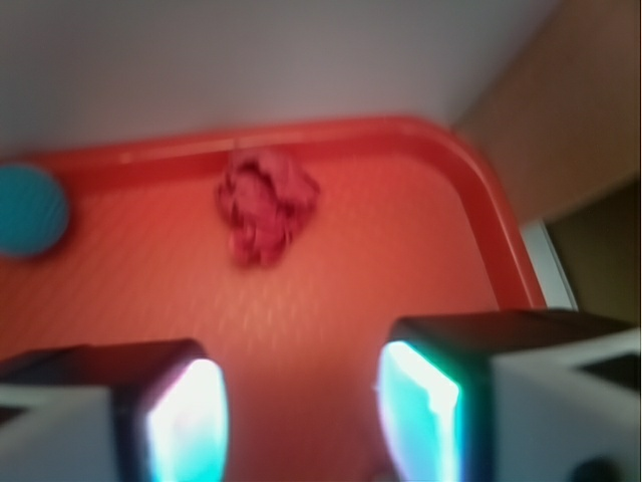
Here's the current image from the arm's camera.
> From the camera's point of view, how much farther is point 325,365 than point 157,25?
Roughly 40 millimeters
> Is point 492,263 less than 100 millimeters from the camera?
No
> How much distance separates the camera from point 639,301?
Roughly 163 millimeters
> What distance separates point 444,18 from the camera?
Roughly 136 millimeters
